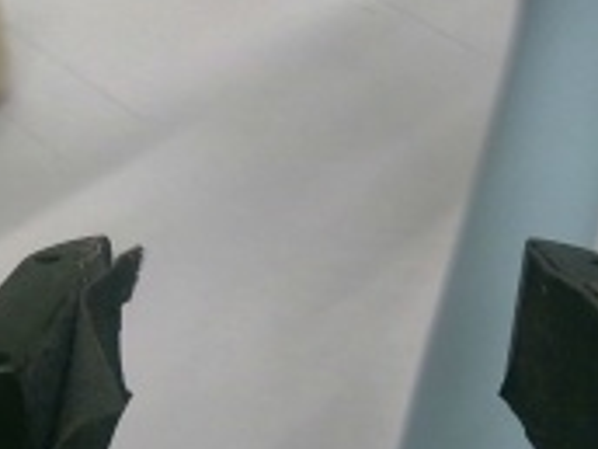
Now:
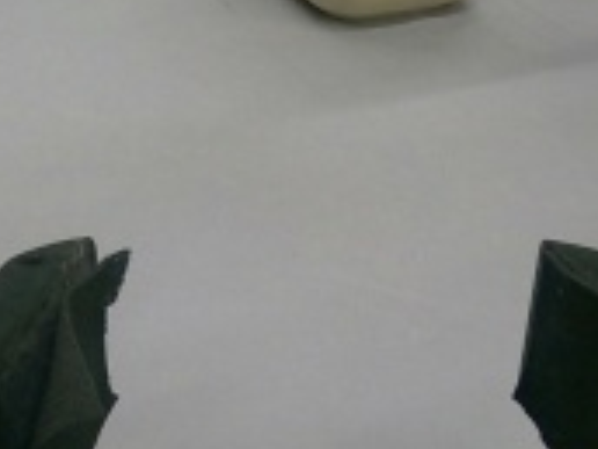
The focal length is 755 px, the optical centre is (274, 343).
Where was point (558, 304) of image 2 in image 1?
on the gripper
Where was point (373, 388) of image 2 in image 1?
out of view
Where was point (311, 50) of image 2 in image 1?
out of view
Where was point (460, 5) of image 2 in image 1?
[0, 96]
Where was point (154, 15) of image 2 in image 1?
out of view
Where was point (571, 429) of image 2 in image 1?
on the gripper
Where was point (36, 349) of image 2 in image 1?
on the gripper
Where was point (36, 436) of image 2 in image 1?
on the gripper
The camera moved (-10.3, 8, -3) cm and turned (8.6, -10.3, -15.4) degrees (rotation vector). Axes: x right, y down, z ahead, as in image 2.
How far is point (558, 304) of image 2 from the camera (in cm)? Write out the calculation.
Match in image 1: it moves with the camera, so can't triangulate
Depth by eye ≈ 10.0 cm
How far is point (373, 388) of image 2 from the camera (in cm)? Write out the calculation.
Match in image 1: out of view, so can't triangulate
Depth by eye ≈ 17.3 cm
